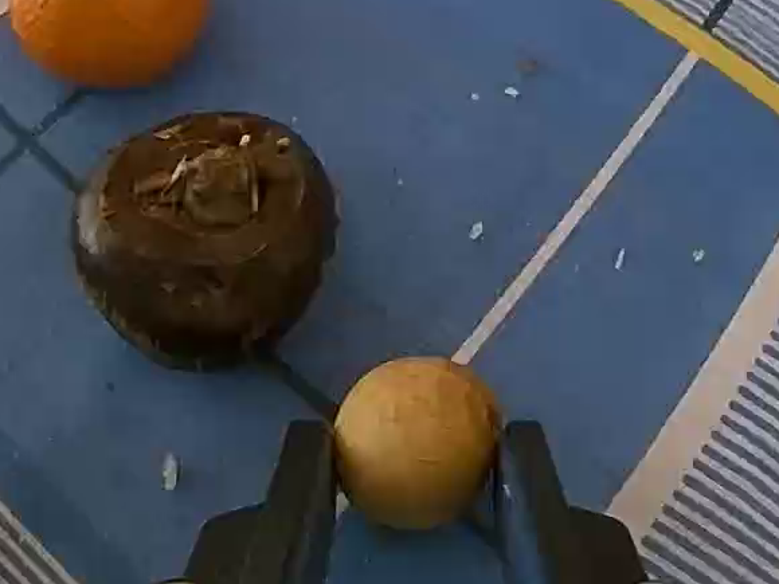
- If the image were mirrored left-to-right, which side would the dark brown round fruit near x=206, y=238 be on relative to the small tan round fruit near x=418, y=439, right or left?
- Right
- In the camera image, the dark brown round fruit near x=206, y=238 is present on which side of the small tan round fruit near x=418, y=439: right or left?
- Left
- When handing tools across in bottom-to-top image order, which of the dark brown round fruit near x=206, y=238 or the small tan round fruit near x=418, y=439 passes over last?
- The dark brown round fruit
